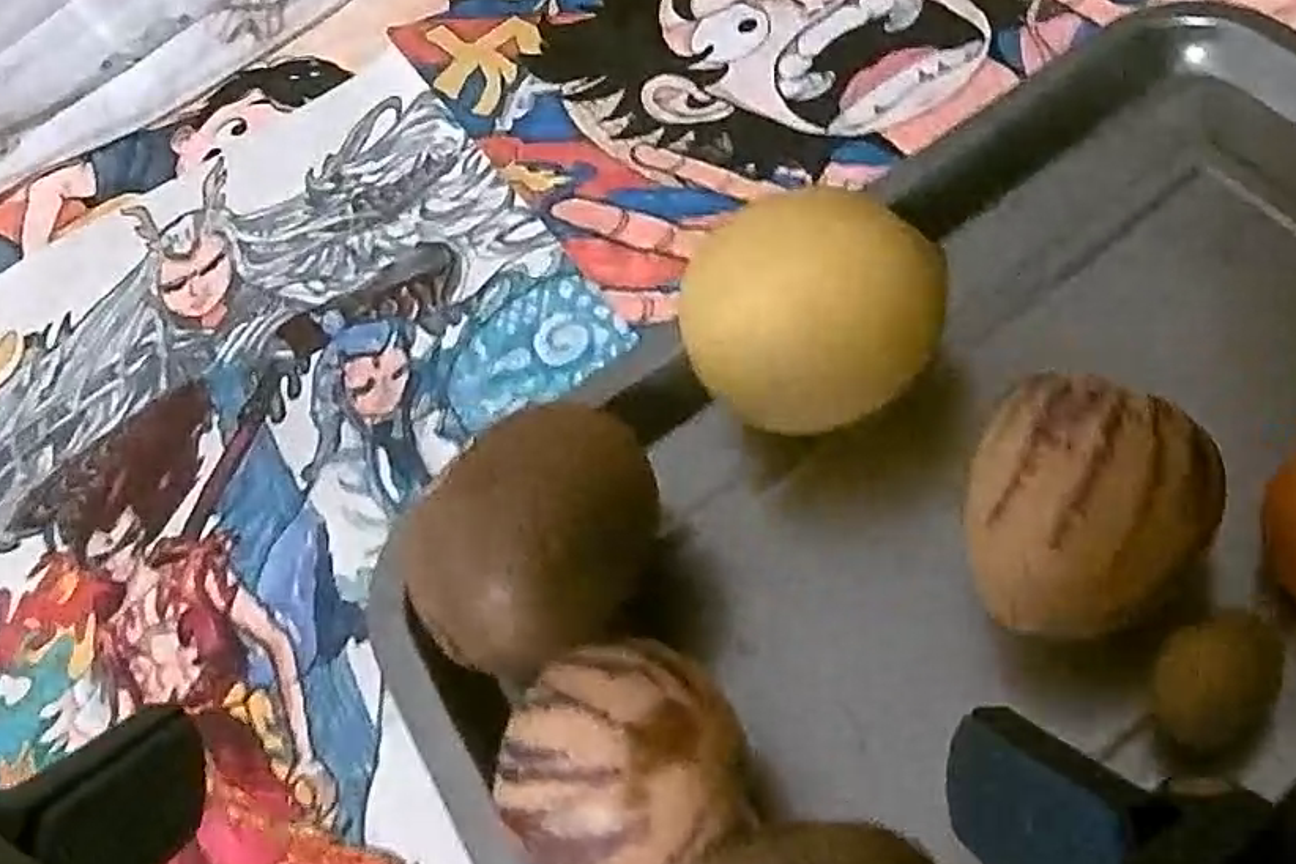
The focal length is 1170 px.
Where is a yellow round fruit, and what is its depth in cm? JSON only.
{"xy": [812, 311], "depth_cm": 24.9}
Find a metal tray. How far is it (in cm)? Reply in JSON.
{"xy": [1262, 224], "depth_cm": 26.6}
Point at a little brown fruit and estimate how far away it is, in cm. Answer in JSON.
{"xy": [1217, 677], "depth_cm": 18.9}
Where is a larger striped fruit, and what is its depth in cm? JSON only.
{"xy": [1096, 503], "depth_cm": 19.7}
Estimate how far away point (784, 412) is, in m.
0.259
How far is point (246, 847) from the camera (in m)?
0.270
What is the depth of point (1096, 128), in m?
0.302
